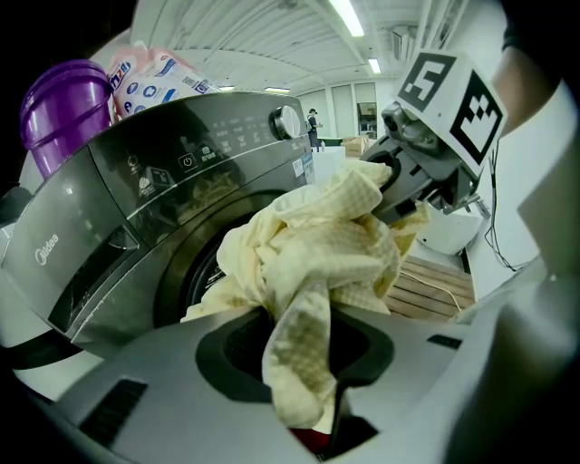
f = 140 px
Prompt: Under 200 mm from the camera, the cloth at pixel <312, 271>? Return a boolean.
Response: True

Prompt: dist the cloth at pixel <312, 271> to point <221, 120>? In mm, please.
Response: 202

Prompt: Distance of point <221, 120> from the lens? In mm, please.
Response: 132

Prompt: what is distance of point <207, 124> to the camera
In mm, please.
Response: 121

